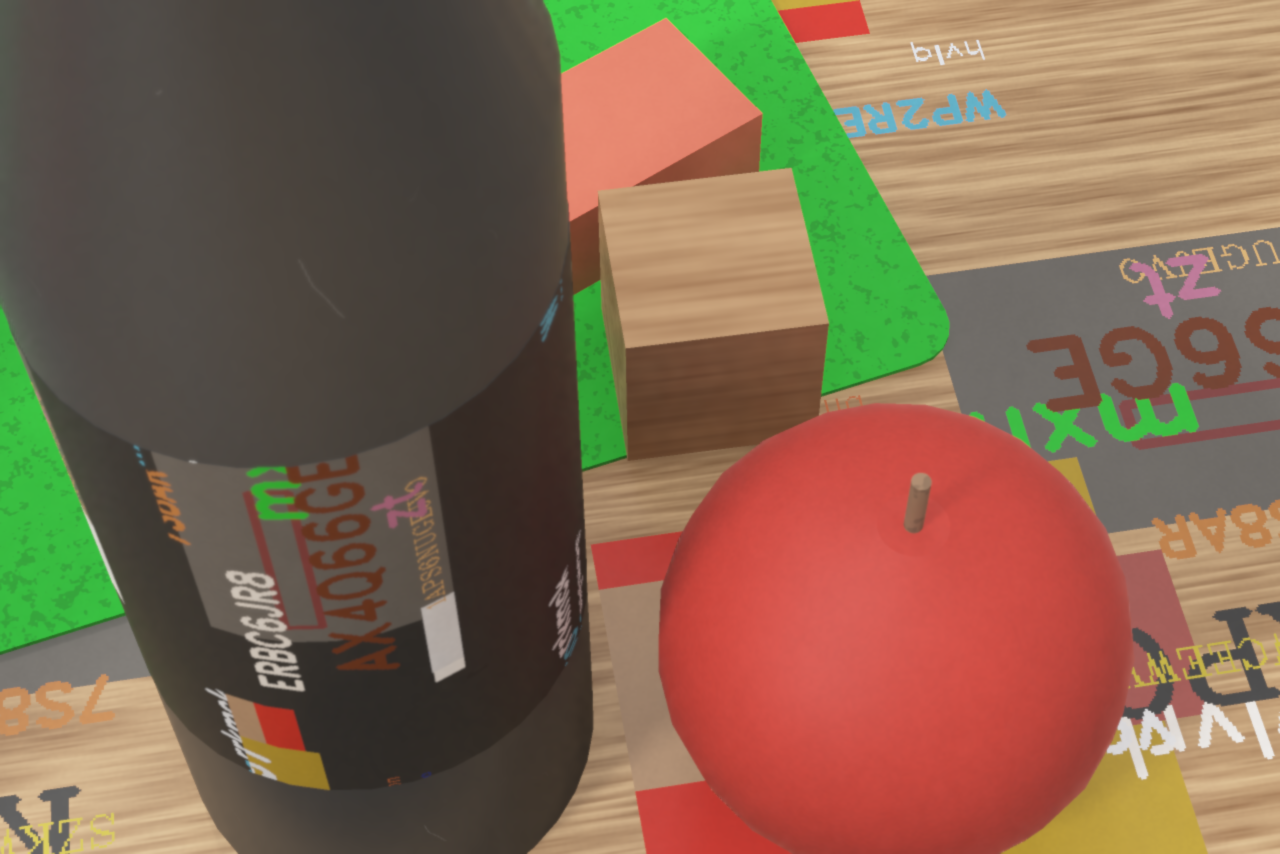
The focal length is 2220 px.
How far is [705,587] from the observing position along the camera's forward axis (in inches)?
11.28

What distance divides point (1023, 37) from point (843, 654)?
0.563 feet

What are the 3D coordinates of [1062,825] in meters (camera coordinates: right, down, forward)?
(0.061, 0.057, 0.320)

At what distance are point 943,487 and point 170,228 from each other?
12.2 cm

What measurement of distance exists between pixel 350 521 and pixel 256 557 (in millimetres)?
12

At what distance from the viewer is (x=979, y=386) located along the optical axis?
363 millimetres

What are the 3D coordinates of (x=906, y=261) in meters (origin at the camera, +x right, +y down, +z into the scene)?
(0.045, -0.028, 0.376)

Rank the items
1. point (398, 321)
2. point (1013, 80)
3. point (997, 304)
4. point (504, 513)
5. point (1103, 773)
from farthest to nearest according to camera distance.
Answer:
point (1013, 80)
point (997, 304)
point (1103, 773)
point (504, 513)
point (398, 321)

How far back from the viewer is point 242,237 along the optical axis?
19.3 centimetres

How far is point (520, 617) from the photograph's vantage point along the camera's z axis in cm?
26.5

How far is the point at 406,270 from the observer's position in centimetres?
20.1

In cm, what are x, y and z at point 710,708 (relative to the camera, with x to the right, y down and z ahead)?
(0.9, 3.6, 28.5)

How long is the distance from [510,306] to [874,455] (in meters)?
0.082

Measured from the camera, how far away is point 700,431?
35.0 cm

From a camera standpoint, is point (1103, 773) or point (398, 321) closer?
point (398, 321)

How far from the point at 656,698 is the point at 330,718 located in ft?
0.259

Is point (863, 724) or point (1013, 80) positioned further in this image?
point (1013, 80)

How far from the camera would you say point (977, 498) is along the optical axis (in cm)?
28.2

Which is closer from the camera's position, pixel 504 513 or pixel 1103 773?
pixel 504 513

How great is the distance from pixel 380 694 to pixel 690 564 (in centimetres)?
5.1

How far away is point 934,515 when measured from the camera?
0.280 metres

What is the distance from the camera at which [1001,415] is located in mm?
360

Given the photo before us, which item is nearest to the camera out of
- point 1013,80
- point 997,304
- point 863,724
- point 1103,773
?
point 863,724
